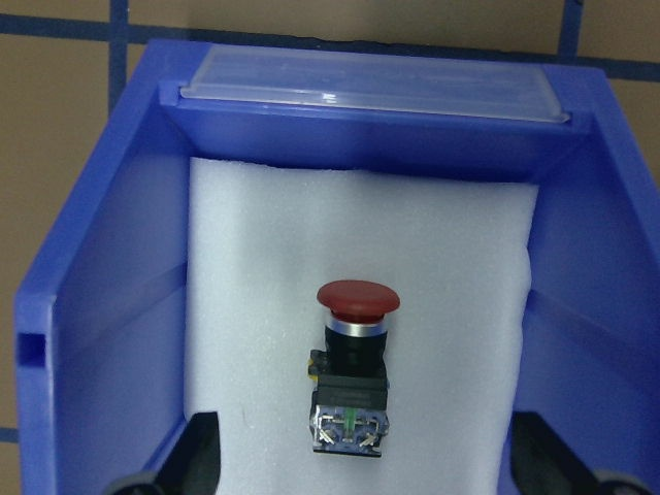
am I lined up on the red button at 356,301 to within 1 cm
Answer yes or no.
no
How far does the TCP still need to travel forward to reach the level of the red button at 356,301?
Around 5.6 cm to go.
